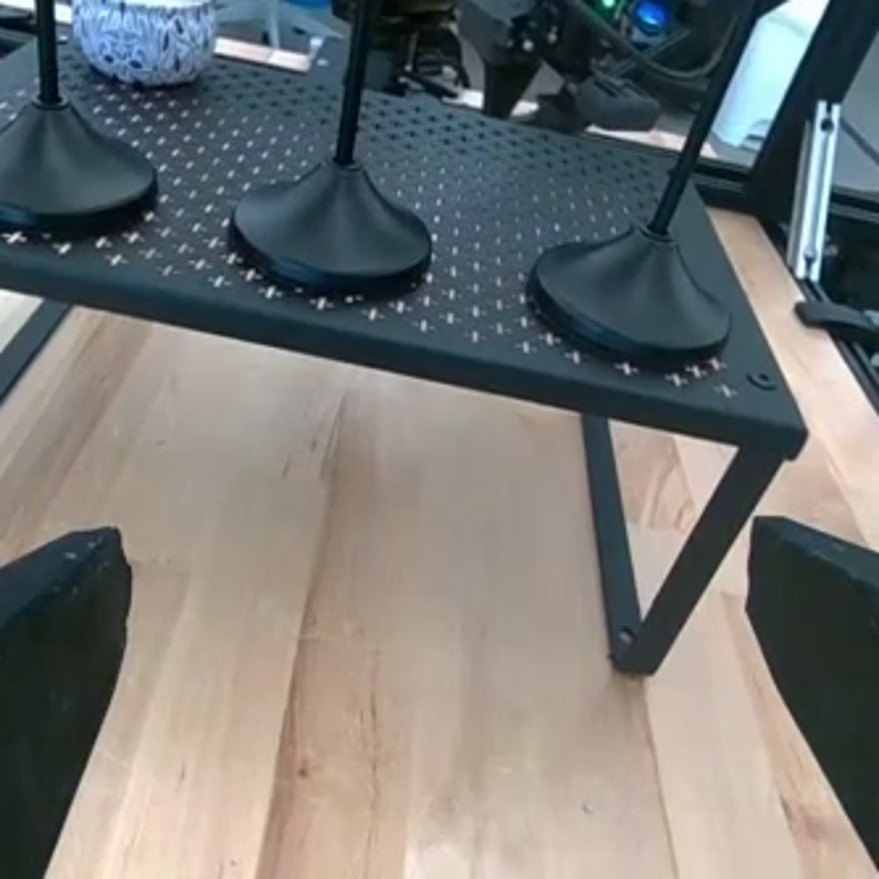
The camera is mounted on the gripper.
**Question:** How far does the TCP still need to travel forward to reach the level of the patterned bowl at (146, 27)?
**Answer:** In the pointing direction, the distance still to close between the jaws and the patterned bowl at (146, 27) is 0.29 m.

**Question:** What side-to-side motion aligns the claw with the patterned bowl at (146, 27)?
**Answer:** Seen from the wrist camera, the patterned bowl at (146, 27) is offset from the fingertips by 0.11 m left.

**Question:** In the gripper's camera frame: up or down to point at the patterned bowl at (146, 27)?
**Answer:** To line up on the patterned bowl at (146, 27), the camera view shows the gripper should go up.

